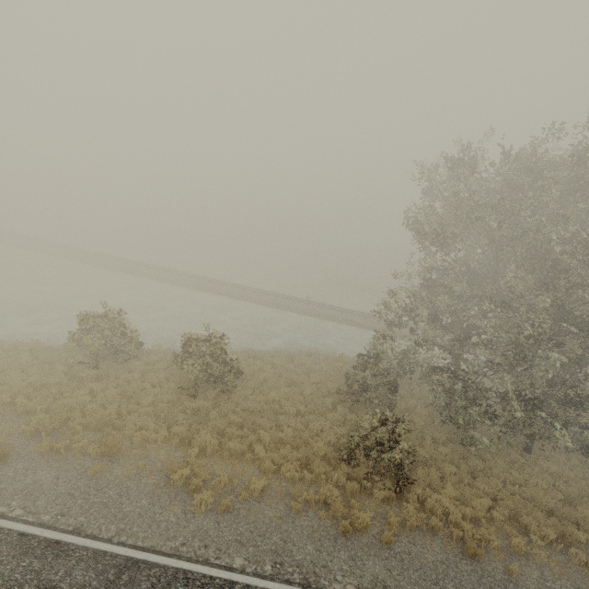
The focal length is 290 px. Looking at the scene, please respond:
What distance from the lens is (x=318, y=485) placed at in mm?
10688

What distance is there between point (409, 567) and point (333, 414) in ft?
21.4

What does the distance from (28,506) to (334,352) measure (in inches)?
730

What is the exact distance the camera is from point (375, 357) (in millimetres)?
16234

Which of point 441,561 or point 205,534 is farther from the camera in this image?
point 441,561

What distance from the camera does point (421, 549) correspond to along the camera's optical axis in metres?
9.07

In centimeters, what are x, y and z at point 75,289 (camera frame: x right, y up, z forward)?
(-2030, 47, 2723)

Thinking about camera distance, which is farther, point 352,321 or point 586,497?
point 352,321

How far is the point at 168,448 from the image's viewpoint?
10.9 meters

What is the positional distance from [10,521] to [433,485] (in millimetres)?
13498

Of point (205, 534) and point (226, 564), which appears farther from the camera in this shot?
point (205, 534)

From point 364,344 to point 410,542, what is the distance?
20120 mm

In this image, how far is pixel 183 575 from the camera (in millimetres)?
6984

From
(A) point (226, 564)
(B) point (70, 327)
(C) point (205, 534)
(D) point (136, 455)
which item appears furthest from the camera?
(B) point (70, 327)

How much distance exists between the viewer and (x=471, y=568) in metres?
8.84

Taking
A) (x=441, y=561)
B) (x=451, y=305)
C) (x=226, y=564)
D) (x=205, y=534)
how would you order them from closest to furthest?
(x=226, y=564) → (x=205, y=534) → (x=441, y=561) → (x=451, y=305)

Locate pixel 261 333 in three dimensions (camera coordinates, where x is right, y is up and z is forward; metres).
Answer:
(-2.85, -3.42, 25.73)

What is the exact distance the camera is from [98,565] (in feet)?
22.4
